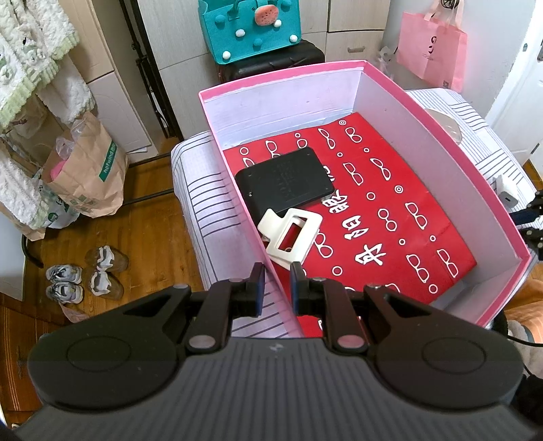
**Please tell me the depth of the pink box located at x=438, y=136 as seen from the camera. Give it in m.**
0.216

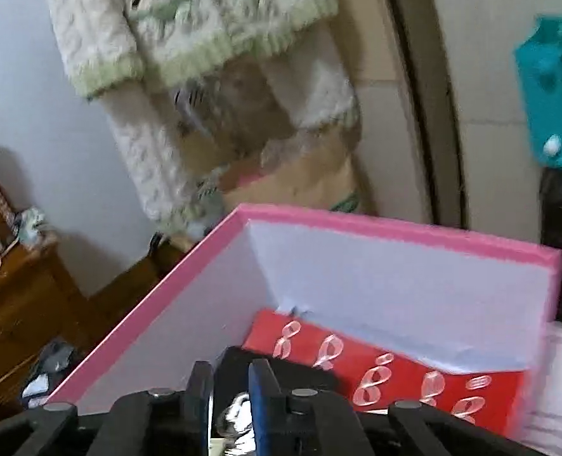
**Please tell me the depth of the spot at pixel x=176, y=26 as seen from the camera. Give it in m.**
0.793

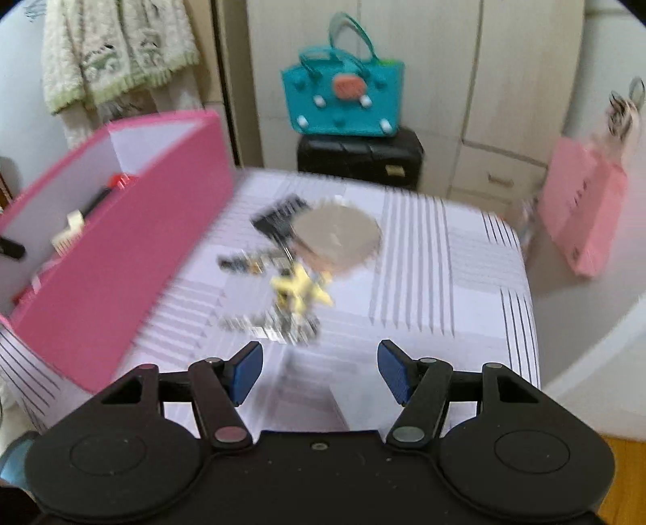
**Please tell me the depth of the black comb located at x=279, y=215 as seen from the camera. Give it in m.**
0.318

